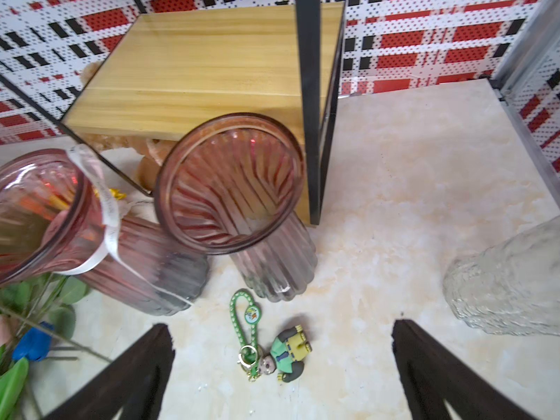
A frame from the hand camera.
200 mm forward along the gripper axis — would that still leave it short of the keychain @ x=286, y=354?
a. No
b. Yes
a.
